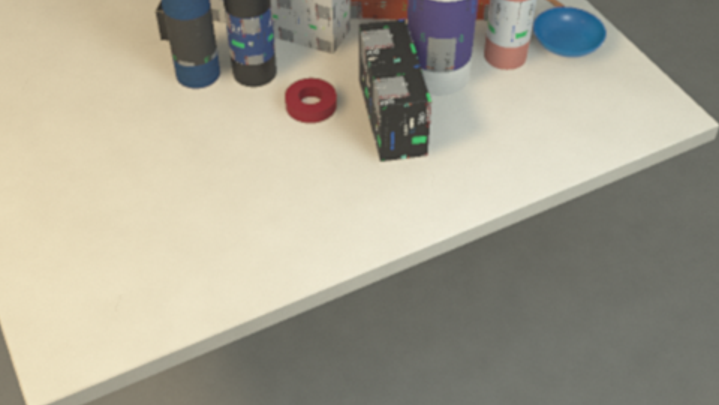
Measured in 3D, the distance from point 411,53 to the bowl located at 569,32 is 0.30 m.
Measured from the camera, point 432,71 is 1.26 m away.
Going straight from the bottle located at 247,9 to point 399,63 covers 0.20 m.
From the lens, the bowl located at 569,32 is about 1.37 m away.
Relative to the camera, point 411,53 sits at a depth of 1.20 m.
The estimated depth of the bottle located at 247,9 from the camera is 1.21 m.
